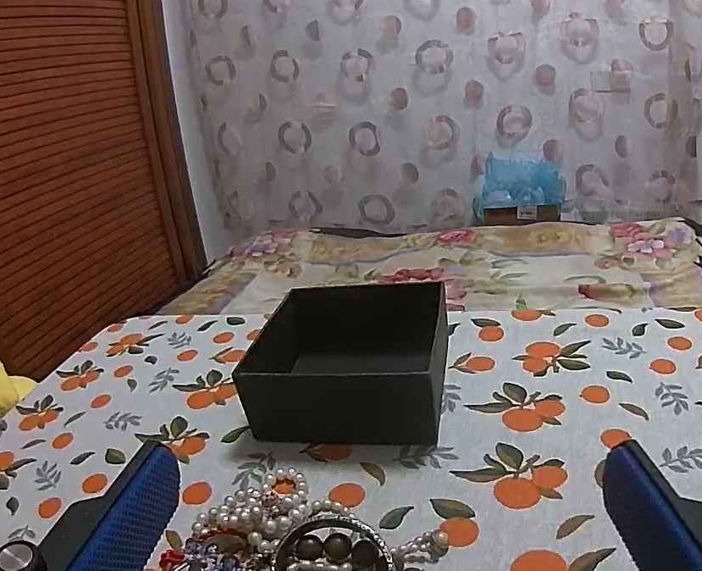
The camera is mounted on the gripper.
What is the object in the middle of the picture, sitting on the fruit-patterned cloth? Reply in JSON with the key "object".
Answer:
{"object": "open black box"}
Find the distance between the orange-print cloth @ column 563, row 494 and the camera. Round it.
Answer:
Estimated at 26 cm.
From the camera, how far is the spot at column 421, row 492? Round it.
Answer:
It's about 28 cm away.
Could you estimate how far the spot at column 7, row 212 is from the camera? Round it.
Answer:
89 cm or so.
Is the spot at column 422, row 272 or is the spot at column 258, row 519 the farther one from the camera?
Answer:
the spot at column 422, row 272
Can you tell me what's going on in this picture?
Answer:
A gripper's blue-padded fingers frame a cloth-covered surface holding a container and a pile of jewelry, with a floral cover, a patterned curtain and a brown slatted door beyond.
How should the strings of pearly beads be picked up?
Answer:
Gently, without snagging or pulling the strands
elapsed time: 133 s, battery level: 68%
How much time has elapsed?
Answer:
133 s
